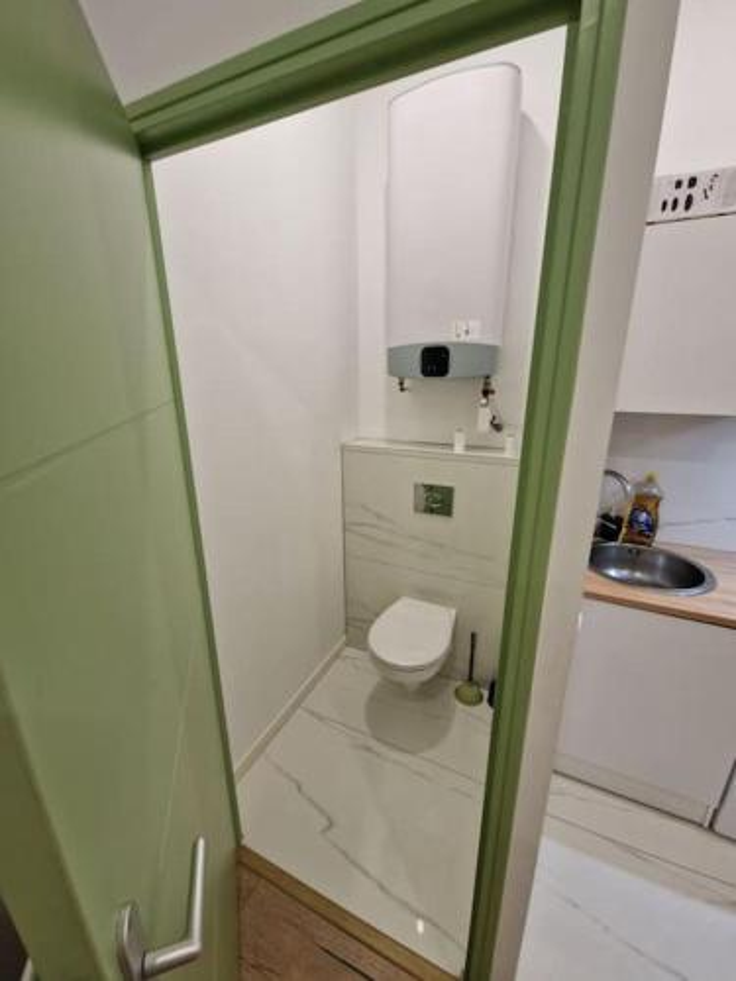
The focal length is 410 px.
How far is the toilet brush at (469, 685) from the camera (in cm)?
196.2
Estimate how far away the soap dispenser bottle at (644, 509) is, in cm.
165.7
